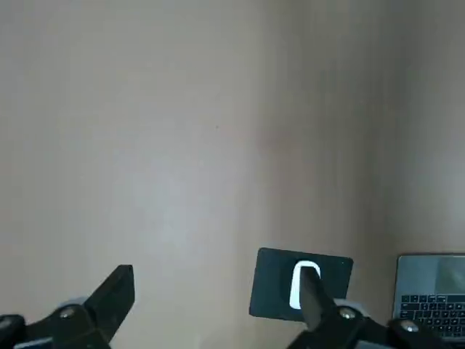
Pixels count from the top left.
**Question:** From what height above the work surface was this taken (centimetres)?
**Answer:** 56.9 cm

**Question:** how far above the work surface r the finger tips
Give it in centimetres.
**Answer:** 42.3 cm

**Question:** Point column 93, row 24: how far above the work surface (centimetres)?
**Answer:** 0.0 cm

